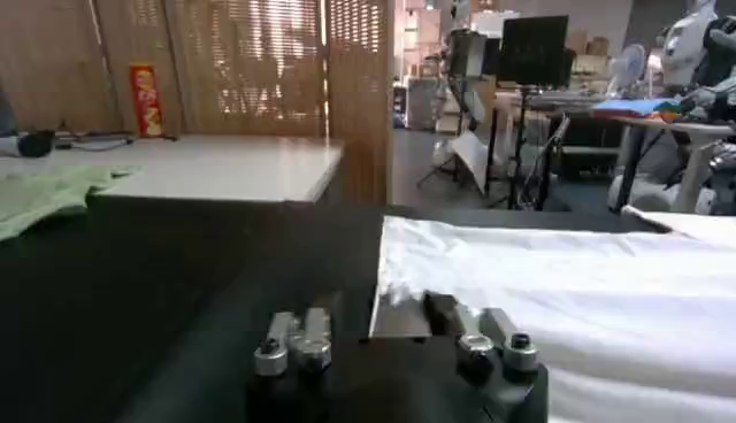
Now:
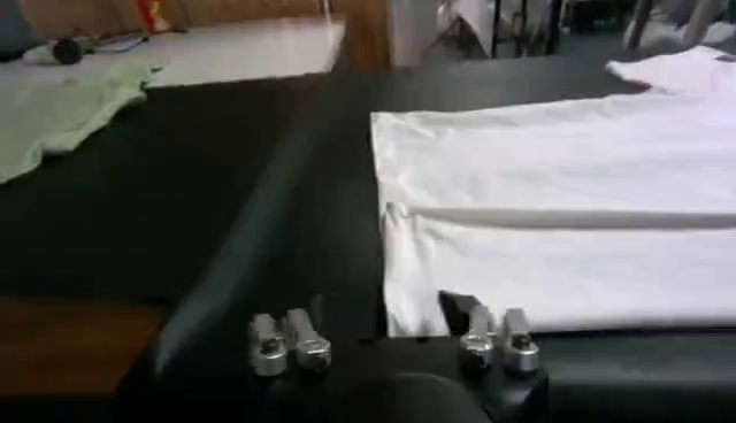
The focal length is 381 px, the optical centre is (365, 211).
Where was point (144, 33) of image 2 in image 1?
[133, 136]
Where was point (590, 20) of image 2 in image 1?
[577, 170]
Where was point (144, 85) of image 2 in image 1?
[93, 192]
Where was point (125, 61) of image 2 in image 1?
[96, 161]
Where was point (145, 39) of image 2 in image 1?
[129, 142]
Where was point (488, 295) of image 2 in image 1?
out of view
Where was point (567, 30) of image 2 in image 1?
[555, 176]
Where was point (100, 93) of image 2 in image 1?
[35, 195]
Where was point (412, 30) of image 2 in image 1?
[410, 160]
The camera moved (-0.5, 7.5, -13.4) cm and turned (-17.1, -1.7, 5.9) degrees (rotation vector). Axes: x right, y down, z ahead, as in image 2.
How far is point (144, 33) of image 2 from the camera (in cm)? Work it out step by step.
In image 1: (133, 136)
Lens distortion: small
Corrected for the turn = (133, 136) rotated by (17.1, 1.7, -5.9) degrees = (113, 37)
Disparity in x = 113 - 144 = -31 px
Pixels from centre = 113 - 365 = -252 px
Depth = (focal length * move right - pixels from centre * move ahead) / disparity = (381 * (-0.5) - (-252) * (-13.4)) / (-31) = (-190.5 - 3376.8) / (-31) = -3567.3 / (-31) = 115.1 cm
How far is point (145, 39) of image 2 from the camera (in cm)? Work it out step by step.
In image 1: (129, 142)
Lens distortion: small
Corrected for the turn = (129, 142) rotated by (17.1, 1.7, -5.9) degrees = (111, 44)
Disparity in x = 111 - 145 = -34 px
Pixels from centre = 111 - 365 = -254 px
Depth = (focal length * move right - pixels from centre * move ahead) / disparity = (381 * (-0.5) - (-254) * (-13.4)) / (-34) = (-190.5 - 3403.6) / (-34) = -3594.1 / (-34) = 105.7 cm
